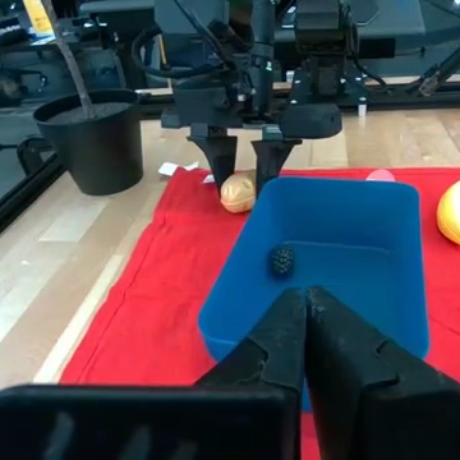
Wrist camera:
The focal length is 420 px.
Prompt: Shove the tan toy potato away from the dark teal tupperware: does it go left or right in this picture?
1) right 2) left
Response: 2

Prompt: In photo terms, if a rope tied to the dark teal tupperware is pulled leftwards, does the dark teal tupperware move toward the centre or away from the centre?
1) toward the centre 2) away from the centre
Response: 1

